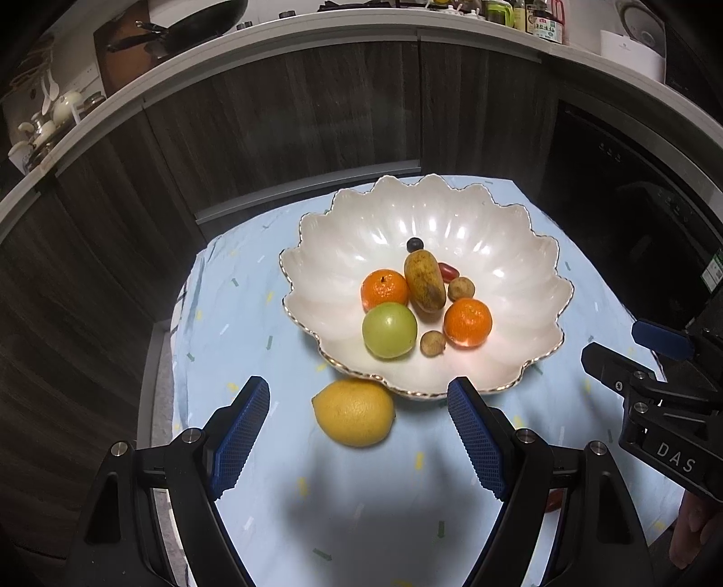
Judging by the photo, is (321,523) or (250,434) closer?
(250,434)

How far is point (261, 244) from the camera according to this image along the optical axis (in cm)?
37.4

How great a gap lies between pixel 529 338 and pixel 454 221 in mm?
181

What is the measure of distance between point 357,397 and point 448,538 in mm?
142

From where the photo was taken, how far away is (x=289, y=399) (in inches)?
9.38

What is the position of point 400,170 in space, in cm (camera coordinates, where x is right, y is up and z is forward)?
(10.2, 33.5, 61.2)

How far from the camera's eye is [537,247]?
0.254m

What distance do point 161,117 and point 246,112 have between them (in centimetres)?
19.2

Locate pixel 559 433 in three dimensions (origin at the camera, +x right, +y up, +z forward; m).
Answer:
(0.185, -0.115, 0.187)

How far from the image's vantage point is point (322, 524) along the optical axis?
17.0 cm

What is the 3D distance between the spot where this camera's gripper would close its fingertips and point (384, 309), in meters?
0.106

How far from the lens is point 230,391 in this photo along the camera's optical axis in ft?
0.801

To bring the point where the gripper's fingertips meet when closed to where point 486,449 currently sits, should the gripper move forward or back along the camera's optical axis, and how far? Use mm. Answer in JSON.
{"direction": "back", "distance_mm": 58}

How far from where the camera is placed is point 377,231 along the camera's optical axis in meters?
0.336

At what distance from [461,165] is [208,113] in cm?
62.3

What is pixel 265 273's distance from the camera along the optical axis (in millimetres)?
337

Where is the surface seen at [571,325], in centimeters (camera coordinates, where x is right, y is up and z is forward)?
(24.2, -2.0, 24.8)

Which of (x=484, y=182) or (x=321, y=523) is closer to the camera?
(x=321, y=523)

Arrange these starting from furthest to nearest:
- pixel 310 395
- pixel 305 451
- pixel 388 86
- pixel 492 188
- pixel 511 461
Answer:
pixel 388 86 > pixel 492 188 > pixel 310 395 > pixel 305 451 > pixel 511 461

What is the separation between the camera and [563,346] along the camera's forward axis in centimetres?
23.7

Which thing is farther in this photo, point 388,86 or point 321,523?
point 388,86

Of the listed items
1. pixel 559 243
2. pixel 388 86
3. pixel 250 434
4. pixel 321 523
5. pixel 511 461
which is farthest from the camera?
pixel 388 86

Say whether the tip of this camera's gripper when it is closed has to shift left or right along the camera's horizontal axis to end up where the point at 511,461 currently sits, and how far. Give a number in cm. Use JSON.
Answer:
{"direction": "right", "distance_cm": 4.4}

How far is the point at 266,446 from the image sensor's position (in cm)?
21.2

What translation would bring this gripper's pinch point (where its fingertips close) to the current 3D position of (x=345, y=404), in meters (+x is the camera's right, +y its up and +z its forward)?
(-0.009, -0.032, 0.055)

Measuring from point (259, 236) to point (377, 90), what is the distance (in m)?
0.401

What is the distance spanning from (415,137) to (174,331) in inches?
24.49
